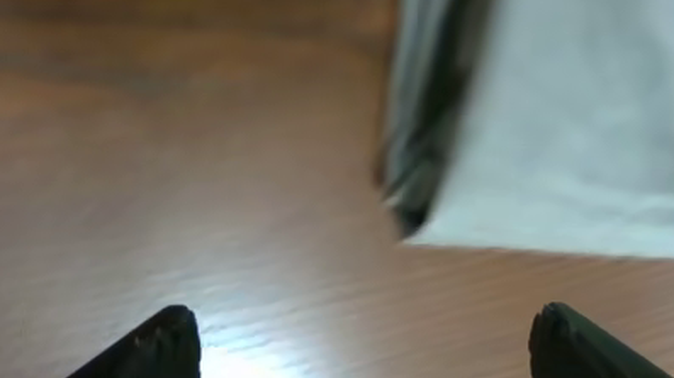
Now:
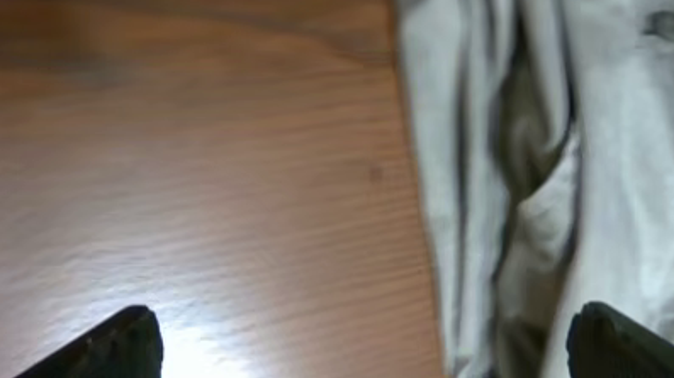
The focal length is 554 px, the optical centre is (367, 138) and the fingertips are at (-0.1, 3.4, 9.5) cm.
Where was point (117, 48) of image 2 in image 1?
[163, 61]
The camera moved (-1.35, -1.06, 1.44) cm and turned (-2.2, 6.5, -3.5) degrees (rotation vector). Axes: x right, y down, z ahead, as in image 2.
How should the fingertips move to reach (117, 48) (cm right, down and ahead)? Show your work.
Match in image 1: (163, 61)
Lens distortion: small
With the camera's turn undone = (163, 61) rotated by (2.2, -6.5, 3.5) degrees = (93, 20)
Disparity in y = 20 − 48 = -28 px
Pixels from centre = 20 − 138 = -118 px
Depth = (focal length × move down − pixels from centre × move ahead) / disparity = (554 × (-1.06) − (-118) × 1.44) / (-28) = (-587.24 − (-169.92)) / (-28) = -417.32 / (-28) = 14.9 cm
Right of the camera = (x − centre x) × depth / focal length = (117 − 367) × 14.9 / 554 = -6.7 cm
Down from the camera = (y − centre y) × depth / focal length = (48 − 138) × 14.9 / 554 = -2.4 cm
Offset = (right, down, depth) − fingertips = (-6.7, -2.4, 14.9) − (-0.1, 3.4, 9.5) = (-6.6, -5.8, 5.4) cm
If I closed now, would that point be between the fingertips? no
